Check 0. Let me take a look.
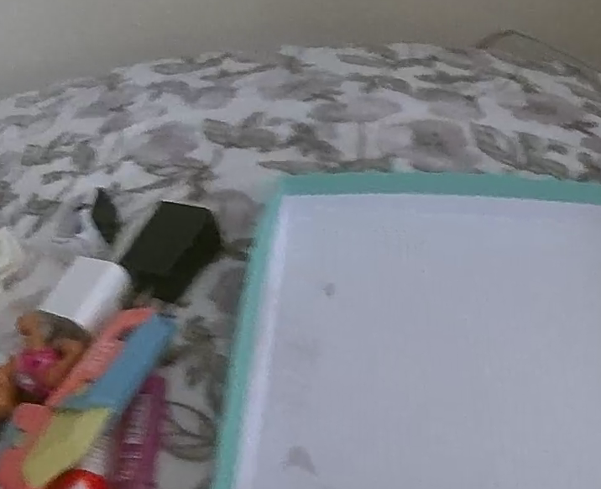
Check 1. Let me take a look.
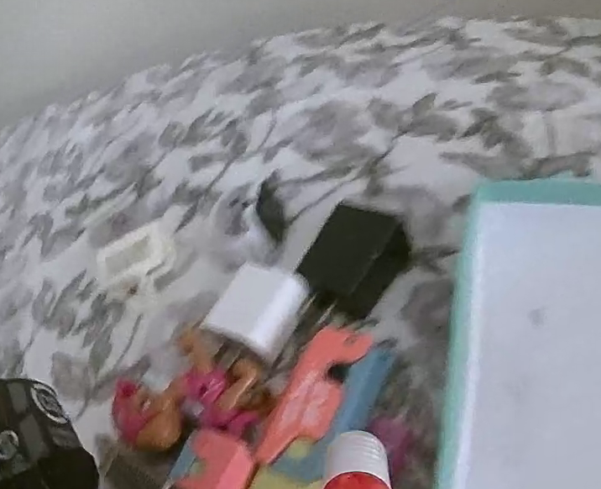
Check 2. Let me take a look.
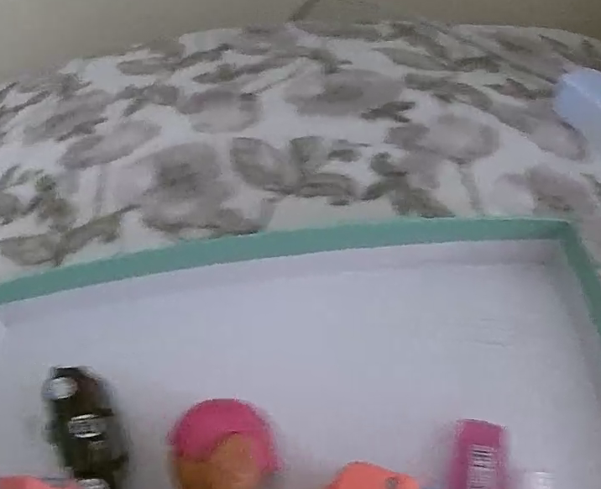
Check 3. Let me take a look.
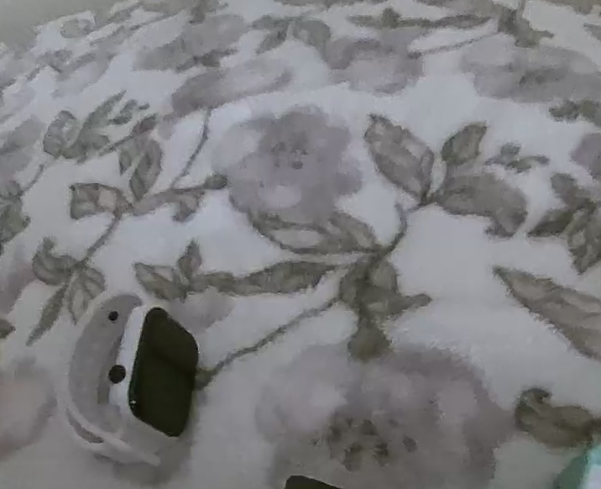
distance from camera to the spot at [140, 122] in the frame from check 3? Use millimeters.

Around 273 mm.

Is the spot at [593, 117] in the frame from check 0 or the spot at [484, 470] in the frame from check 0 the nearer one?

Going with the spot at [484, 470] in the frame from check 0.

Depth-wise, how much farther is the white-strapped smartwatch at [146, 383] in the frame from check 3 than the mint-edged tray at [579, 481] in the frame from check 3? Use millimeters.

Estimated 48 mm.

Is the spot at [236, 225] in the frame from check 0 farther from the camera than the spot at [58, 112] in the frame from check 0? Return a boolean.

False

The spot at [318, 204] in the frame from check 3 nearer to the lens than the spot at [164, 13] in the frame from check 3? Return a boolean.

True

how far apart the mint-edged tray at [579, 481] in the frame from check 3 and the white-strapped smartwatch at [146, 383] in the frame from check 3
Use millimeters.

My estimate is 122 mm.

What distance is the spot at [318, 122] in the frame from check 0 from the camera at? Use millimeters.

I'd estimate 405 mm.

